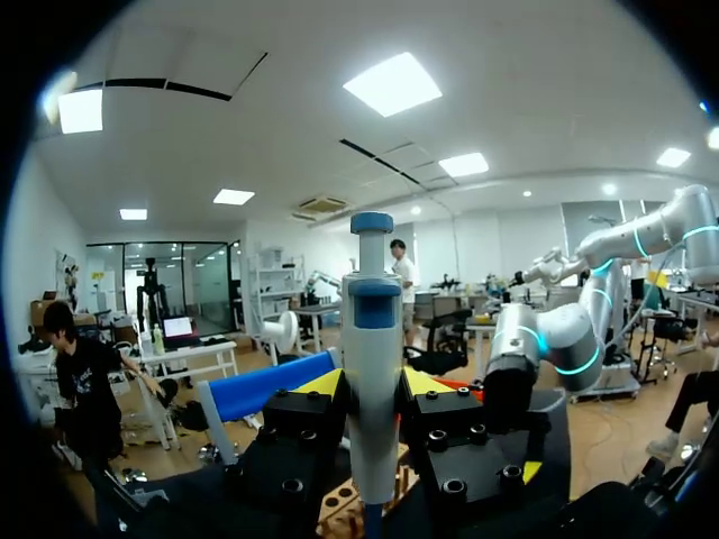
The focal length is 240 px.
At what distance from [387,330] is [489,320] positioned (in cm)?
189.3

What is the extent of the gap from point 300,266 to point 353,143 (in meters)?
3.42

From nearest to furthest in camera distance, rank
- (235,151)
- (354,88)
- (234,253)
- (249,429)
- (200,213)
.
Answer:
(354,88), (249,429), (235,151), (200,213), (234,253)

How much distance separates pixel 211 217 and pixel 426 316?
5.09 meters

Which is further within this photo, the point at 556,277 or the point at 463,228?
the point at 463,228

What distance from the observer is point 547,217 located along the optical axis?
3844mm

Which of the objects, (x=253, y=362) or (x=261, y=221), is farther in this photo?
(x=261, y=221)

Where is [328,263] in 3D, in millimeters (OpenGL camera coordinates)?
(-1061, 446, -5892)

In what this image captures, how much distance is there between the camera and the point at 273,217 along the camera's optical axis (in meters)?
4.66

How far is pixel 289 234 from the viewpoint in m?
5.11

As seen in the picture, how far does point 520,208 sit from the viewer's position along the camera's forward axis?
417.5 cm

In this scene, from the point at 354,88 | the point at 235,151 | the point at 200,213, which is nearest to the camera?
the point at 354,88

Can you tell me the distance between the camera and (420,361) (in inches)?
75.66

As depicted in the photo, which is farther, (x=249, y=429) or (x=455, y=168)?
(x=455, y=168)

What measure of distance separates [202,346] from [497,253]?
16.688 ft

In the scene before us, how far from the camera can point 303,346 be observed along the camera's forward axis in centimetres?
406.1

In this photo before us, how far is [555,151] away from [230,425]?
15.145 feet

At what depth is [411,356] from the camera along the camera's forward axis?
211.2 cm

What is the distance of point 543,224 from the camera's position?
3912 millimetres

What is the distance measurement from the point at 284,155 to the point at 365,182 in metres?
1.40

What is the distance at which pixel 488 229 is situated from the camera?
458.5 centimetres

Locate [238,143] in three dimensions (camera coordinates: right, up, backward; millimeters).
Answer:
(-1373, 1434, -1890)

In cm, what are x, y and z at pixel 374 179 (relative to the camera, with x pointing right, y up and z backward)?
(5.2, 150.9, -330.3)
